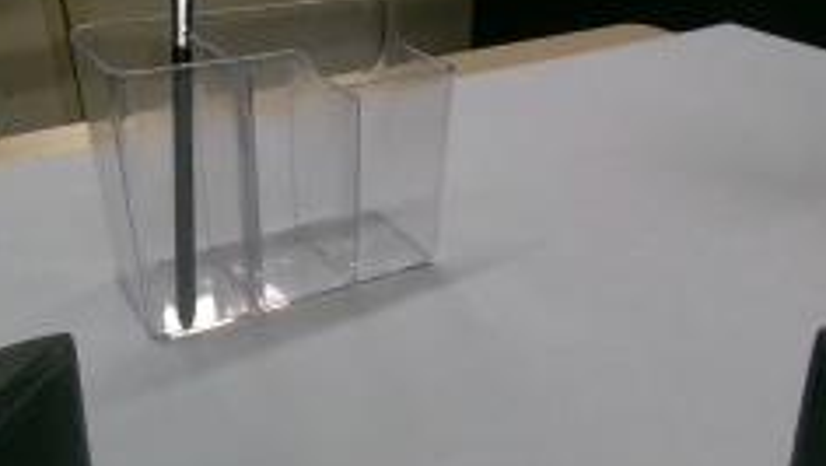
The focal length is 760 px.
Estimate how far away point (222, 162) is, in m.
0.256
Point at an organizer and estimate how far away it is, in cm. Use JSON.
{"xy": [316, 96], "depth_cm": 26.0}
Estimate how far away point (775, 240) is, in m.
0.361
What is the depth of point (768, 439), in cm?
24.9
